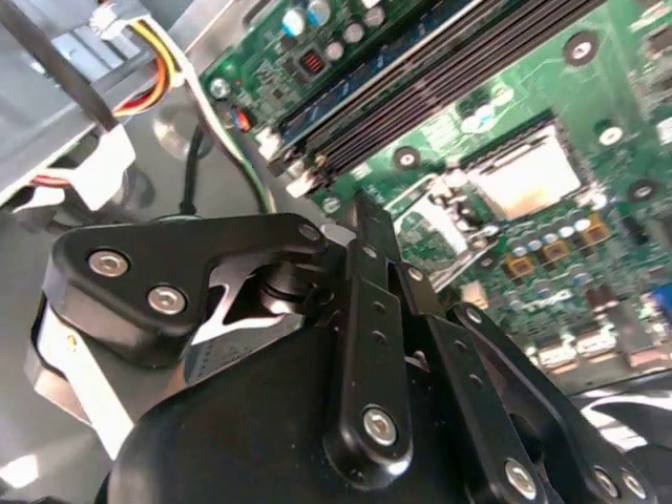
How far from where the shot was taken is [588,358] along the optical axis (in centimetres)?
24.8

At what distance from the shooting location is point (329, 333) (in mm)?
89

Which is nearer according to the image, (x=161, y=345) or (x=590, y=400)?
(x=161, y=345)

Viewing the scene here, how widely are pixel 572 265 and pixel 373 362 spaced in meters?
0.181

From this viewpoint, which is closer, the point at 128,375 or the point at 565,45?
the point at 128,375

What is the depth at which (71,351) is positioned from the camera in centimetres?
7.3

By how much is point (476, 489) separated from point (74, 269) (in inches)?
2.98

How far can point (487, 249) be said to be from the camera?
8.41 inches

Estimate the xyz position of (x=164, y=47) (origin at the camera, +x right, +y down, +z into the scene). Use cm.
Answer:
(-6.0, -7.1, 14.6)

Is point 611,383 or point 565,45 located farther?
point 611,383

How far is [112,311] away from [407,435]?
0.053 meters

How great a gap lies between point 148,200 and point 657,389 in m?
0.270

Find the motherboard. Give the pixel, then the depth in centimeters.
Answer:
(588,273), 21.8 centimeters

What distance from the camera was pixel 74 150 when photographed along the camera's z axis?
0.367ft

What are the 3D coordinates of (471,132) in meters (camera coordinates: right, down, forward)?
(0.058, -0.049, 0.175)

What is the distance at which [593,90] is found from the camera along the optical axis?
6.24 inches

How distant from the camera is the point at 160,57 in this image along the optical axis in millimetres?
146

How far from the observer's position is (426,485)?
6.7 centimetres
